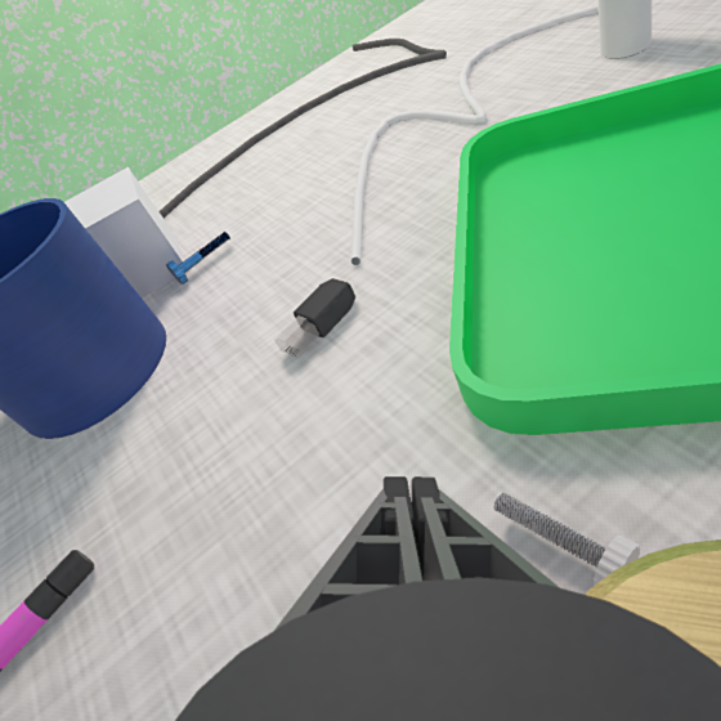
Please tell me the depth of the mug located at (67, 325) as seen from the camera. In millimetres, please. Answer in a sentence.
By my estimate, the mug located at (67, 325) is 239 mm from the camera.
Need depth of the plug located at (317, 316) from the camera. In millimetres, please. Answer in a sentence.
In this image, the depth of the plug located at (317, 316) is roughly 244 mm.
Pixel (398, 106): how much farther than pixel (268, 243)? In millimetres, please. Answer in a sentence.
Measured from the camera, pixel (398, 106) sits behind pixel (268, 243) by 67 mm.
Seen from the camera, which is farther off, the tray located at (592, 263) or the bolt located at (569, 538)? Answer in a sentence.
Of the two, the tray located at (592, 263) and the bolt located at (569, 538), the farther is the tray.
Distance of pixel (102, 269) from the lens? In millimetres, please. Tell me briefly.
Pixel (102, 269) has a depth from the camera of 256 mm.
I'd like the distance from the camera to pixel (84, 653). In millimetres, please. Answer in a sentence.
Relative to the camera, pixel (84, 653) sits at a depth of 185 mm.
